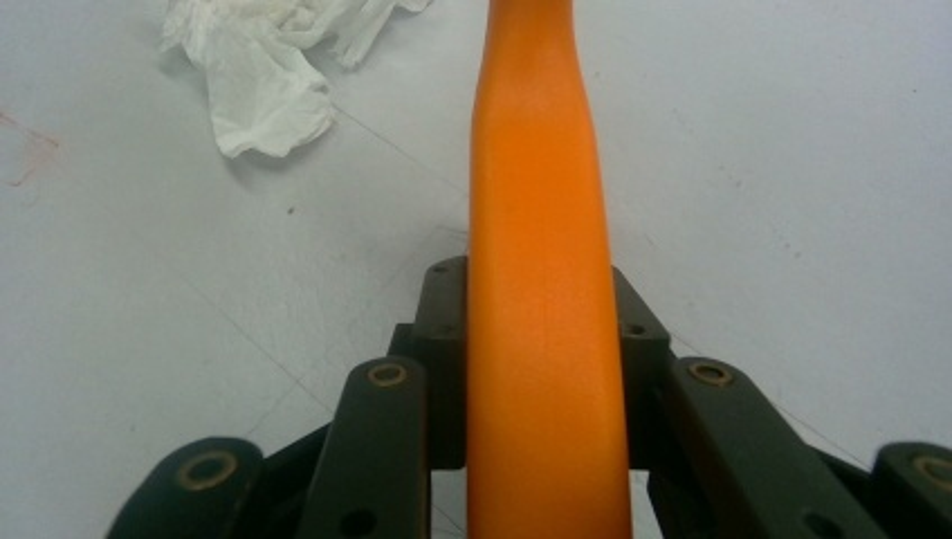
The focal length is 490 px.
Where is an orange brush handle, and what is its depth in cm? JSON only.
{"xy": [546, 452], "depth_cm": 6.7}
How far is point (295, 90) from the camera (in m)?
0.212
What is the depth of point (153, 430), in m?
0.160
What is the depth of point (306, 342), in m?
0.171
